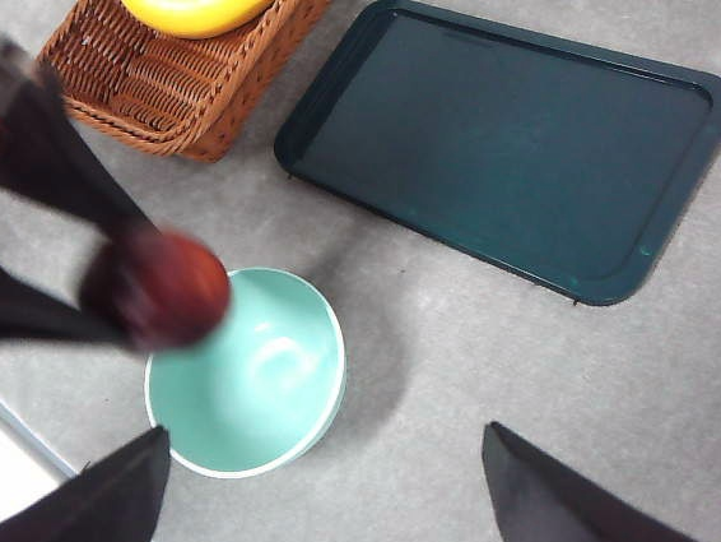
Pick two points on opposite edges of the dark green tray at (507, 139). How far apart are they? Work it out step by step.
True span ≈ 27.0 cm
Edge pixels: (333, 53), (689, 206)
Span in the image = √((689 − 333)² + (206 − 53)²) = 387 px
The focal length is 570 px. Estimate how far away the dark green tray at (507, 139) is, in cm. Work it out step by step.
Distance = focal length × true span ÷ span in the image = 570 × 27.0 ÷ 387 = 39.8 cm
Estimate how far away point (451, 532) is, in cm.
30.8
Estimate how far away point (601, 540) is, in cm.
7.8
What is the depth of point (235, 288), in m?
0.35
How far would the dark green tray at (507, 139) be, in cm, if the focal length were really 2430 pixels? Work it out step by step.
Distance = focal length × true span ÷ span in the image = 2430 × 27.0 ÷ 387 = 169.5 cm
